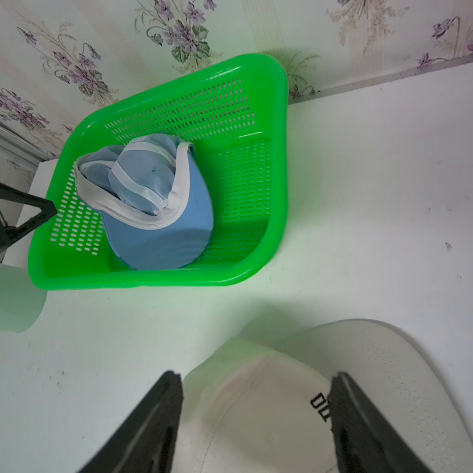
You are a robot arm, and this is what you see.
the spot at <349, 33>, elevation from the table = 4.5 cm
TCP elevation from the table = 20.7 cm
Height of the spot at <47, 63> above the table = 14.5 cm
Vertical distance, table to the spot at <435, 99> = 0.0 cm
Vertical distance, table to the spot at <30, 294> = 2.6 cm
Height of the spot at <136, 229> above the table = 3.6 cm
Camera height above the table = 30.6 cm
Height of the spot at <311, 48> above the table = 4.3 cm
